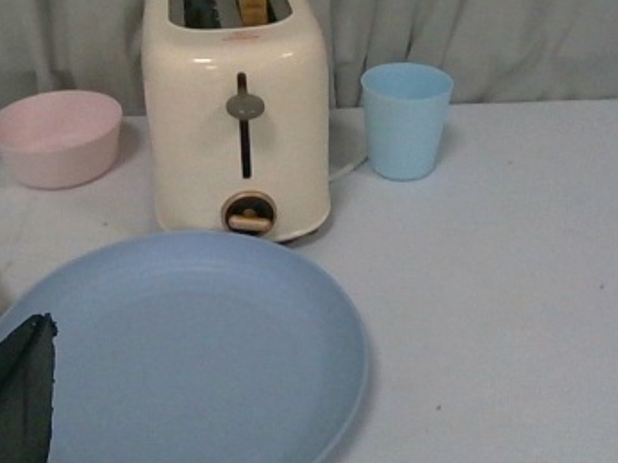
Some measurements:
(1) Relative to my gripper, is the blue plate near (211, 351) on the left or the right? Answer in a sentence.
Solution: With respect to the fingers, the blue plate near (211, 351) is located on the left.
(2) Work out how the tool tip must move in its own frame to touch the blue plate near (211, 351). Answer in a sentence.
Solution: The fingertips will meet the blue plate near (211, 351) after a gripper-frame move of 3.8 cm to the left, 26.0 cm down and 25.2 cm forward.
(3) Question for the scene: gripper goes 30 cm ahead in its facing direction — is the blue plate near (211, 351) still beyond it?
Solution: nope
